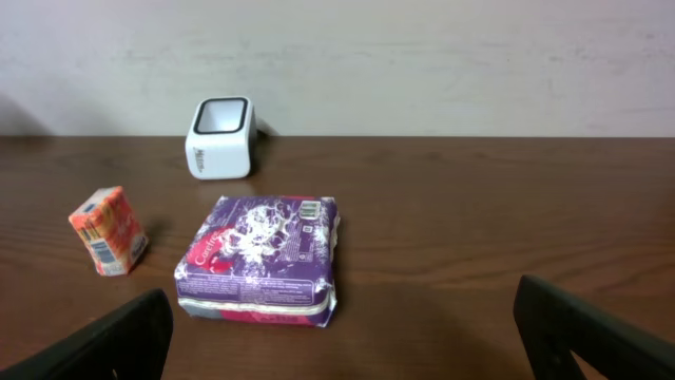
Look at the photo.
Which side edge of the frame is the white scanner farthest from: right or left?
Right

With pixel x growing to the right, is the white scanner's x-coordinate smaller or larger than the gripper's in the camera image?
Smaller

